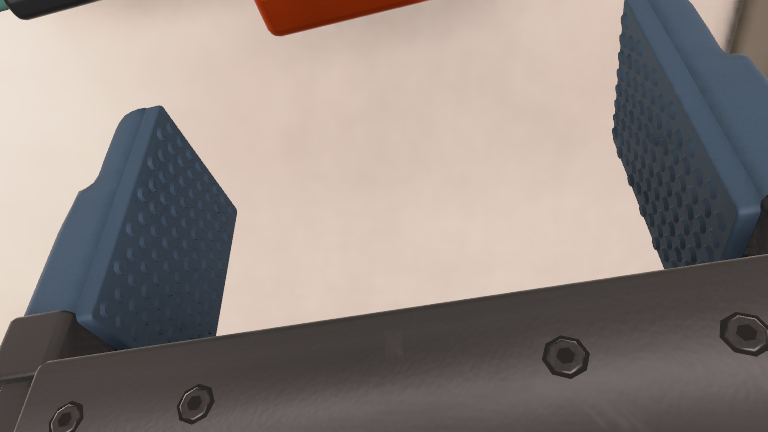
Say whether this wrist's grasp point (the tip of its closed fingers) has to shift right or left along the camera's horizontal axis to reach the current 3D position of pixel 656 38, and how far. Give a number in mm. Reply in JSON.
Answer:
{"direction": "right", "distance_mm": 43}

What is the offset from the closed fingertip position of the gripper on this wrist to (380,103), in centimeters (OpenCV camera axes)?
(-0.5, -4.1, 18.8)

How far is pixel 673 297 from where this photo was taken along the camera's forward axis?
0.204ft

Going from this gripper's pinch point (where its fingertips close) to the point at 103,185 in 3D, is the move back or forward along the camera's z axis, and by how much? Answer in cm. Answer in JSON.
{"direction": "back", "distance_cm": 2.0}

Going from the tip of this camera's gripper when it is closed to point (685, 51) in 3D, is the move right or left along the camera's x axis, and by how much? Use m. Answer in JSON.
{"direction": "right", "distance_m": 0.046}

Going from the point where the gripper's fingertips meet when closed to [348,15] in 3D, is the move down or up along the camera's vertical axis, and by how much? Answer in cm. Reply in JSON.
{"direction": "up", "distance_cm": 3.9}

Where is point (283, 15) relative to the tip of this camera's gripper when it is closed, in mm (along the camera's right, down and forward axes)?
(-33, -39, 42)

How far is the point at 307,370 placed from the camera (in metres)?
0.068

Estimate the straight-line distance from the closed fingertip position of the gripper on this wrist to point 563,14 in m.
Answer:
0.187

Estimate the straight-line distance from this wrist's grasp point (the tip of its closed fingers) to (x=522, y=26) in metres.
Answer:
0.181

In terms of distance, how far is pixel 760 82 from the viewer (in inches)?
3.37

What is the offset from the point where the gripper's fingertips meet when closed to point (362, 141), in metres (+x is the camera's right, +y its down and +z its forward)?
(-0.016, -0.023, 0.211)

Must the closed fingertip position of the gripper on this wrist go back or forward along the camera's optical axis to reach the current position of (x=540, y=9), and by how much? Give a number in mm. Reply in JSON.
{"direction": "forward", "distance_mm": 146}

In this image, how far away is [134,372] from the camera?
0.074 meters

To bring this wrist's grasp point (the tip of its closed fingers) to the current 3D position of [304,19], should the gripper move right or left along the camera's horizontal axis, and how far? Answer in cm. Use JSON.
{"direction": "left", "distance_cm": 2.7}

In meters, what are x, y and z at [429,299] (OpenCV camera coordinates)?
(0.038, 0.071, 0.485)

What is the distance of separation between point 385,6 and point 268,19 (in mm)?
35

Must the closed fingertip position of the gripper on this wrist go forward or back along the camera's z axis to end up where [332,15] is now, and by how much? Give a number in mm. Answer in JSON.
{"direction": "forward", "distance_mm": 43}
